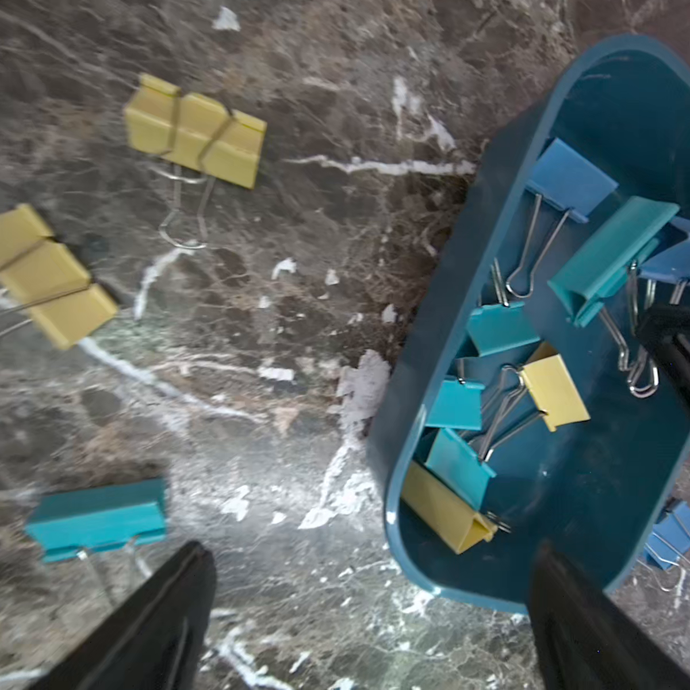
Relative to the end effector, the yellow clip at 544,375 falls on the right.
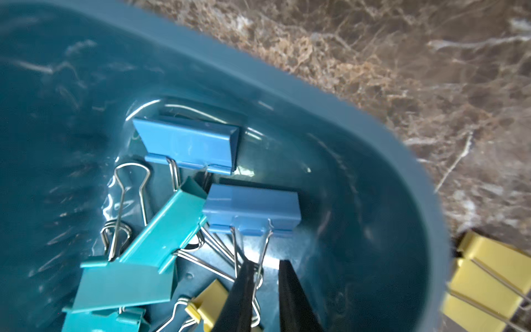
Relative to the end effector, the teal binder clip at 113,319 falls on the left.
